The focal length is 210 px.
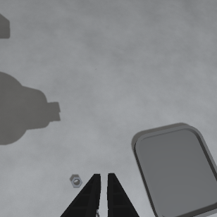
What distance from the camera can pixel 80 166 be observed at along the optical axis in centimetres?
29.4

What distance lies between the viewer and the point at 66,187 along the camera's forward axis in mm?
279

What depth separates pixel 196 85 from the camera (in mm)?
389

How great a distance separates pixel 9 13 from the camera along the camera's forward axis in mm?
411

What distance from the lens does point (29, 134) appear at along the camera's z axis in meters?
0.307

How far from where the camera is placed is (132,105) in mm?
352

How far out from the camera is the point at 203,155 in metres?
0.322

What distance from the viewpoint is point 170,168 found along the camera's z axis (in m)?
0.305

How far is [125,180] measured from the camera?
0.959 feet
